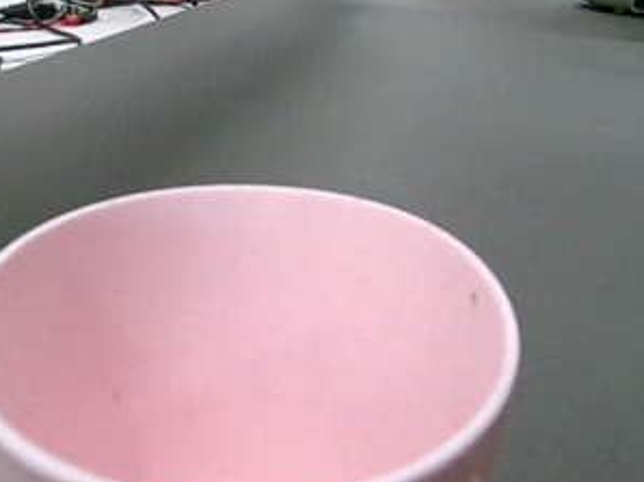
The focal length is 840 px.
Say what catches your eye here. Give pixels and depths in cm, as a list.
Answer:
- pink cup (238, 426): 15.1 cm

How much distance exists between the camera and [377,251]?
13.4cm

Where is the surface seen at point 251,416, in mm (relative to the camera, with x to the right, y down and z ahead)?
(-13, 31, 150)

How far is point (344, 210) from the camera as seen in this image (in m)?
0.136

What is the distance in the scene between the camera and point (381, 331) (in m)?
0.136

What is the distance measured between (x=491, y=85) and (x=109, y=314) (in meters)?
0.546

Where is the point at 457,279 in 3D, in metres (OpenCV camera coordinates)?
(0.020, 0.005, 0.123)

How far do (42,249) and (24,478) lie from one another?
0.137ft

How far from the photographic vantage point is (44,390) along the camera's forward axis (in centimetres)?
12.2

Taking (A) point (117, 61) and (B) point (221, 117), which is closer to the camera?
(B) point (221, 117)

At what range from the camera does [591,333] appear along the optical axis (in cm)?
27.5

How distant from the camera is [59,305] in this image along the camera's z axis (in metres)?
0.124

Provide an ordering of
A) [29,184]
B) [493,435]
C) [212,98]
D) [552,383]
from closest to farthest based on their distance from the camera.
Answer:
[493,435]
[552,383]
[29,184]
[212,98]

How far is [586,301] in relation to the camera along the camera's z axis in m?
0.298

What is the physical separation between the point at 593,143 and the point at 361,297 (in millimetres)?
394

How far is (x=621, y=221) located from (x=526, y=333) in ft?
0.418

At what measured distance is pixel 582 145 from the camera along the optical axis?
488mm

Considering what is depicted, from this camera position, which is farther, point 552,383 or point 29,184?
point 29,184
